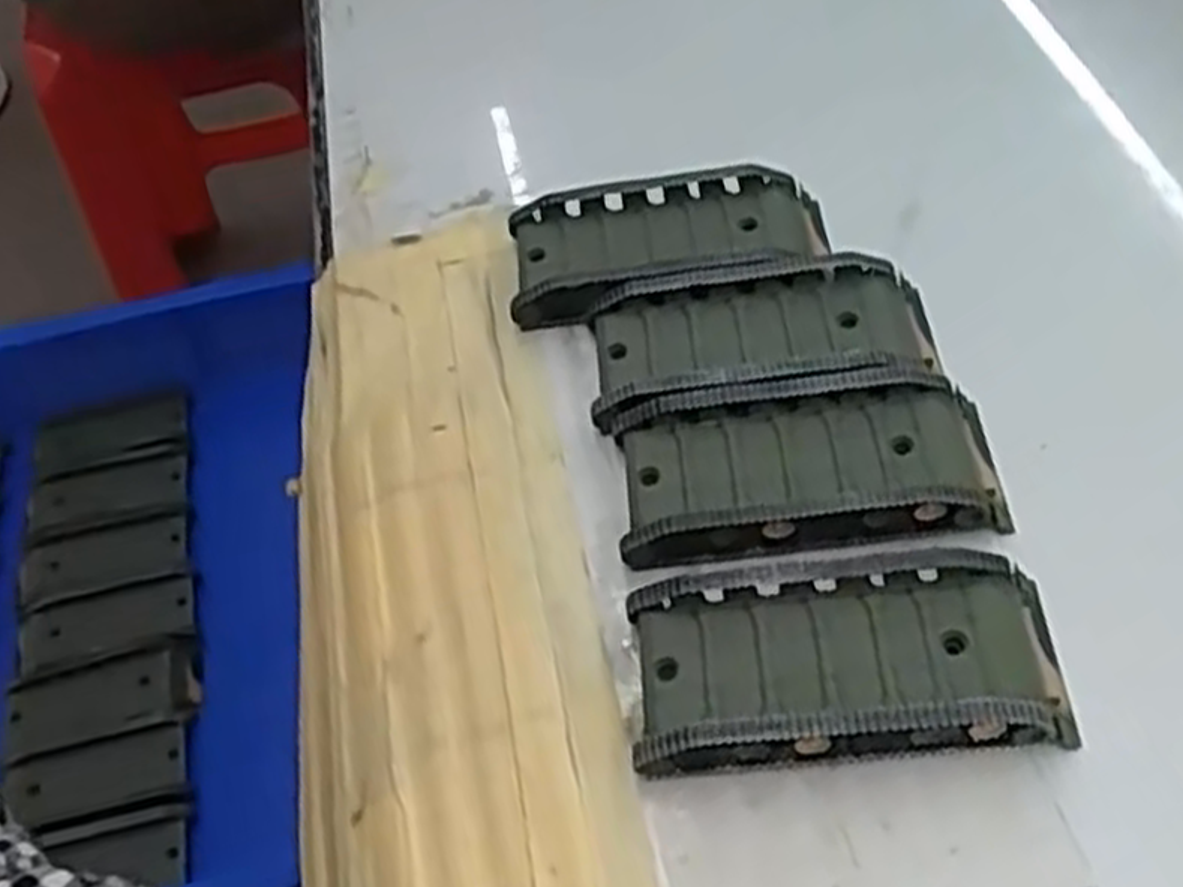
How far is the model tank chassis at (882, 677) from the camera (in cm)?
27.1
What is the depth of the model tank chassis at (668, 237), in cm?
36.4
